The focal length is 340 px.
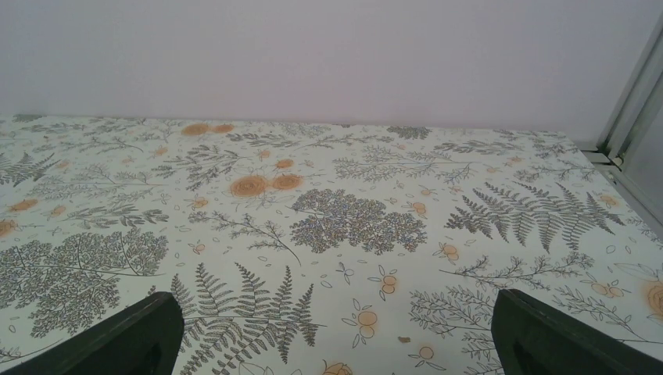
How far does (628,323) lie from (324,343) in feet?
0.655

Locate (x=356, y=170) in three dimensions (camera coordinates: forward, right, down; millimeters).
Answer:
(379, 27, -22)

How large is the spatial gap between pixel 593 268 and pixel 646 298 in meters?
0.034

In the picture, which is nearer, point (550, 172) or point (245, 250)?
point (245, 250)

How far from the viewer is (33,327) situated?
0.759 ft

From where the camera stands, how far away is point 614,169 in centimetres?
39.3

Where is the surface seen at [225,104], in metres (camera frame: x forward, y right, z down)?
(0.492, -0.158, -0.127)

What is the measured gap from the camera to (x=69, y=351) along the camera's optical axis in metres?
0.062

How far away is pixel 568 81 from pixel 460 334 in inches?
14.25

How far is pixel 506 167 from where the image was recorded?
374mm

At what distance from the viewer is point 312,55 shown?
43.3 cm

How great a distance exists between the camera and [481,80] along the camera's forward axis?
42.1cm

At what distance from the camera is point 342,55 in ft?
1.399

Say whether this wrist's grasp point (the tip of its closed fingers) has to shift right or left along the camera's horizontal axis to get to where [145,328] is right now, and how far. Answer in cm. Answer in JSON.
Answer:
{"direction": "left", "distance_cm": 4.7}

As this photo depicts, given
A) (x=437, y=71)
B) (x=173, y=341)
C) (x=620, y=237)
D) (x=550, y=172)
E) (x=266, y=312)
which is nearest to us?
(x=173, y=341)

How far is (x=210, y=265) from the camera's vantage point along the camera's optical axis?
273 millimetres

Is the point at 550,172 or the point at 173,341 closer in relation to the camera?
the point at 173,341

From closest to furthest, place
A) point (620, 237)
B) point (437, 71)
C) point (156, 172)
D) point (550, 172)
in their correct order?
1. point (620, 237)
2. point (550, 172)
3. point (156, 172)
4. point (437, 71)

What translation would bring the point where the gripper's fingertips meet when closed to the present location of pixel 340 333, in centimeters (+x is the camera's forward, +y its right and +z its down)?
(12.5, 0.3, 6.0)

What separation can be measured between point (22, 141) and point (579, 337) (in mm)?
642

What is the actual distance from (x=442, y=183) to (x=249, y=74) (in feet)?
0.965

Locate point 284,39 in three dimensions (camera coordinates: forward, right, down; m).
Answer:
(0.425, -0.062, -0.192)

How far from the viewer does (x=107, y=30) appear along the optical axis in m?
0.450

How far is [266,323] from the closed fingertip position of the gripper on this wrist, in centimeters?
15.3

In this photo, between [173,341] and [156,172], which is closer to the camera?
[173,341]

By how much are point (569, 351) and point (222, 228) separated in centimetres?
28.5

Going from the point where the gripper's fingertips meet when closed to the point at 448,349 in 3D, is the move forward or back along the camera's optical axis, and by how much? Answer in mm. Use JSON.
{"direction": "forward", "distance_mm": 114}
